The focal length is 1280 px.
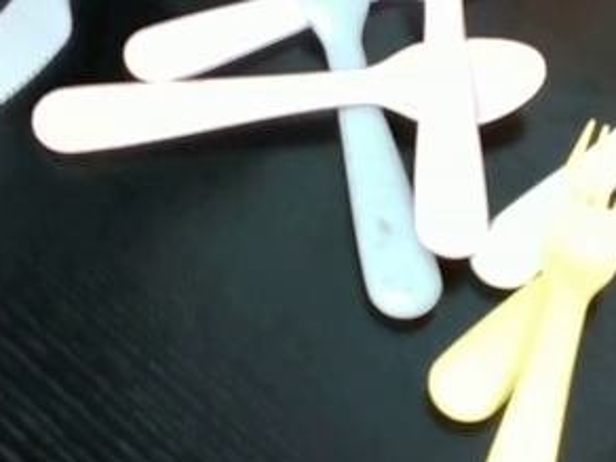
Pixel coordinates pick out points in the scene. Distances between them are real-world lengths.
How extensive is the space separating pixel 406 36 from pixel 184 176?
91 mm

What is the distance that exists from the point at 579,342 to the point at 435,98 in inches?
3.53

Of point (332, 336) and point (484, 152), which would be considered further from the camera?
point (484, 152)

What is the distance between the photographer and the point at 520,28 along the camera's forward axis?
0.429 meters

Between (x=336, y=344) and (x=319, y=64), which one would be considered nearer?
(x=336, y=344)

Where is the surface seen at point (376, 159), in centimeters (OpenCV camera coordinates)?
(2.1, -2.2, 39.1)

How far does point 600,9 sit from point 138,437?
0.709ft

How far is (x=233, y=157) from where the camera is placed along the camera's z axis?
394mm

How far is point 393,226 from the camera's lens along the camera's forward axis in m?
0.379

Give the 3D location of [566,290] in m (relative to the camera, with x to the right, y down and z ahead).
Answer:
(0.074, 0.017, 0.364)

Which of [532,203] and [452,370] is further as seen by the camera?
[532,203]

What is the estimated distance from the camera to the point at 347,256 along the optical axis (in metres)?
0.378

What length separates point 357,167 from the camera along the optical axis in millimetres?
391

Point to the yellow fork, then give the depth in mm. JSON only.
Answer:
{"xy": [536, 414], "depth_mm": 345}

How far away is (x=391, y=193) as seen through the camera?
38.5cm

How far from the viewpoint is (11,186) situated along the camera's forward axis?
385 millimetres

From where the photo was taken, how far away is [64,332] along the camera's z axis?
36.0 centimetres

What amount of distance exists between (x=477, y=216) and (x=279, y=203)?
2.36 inches
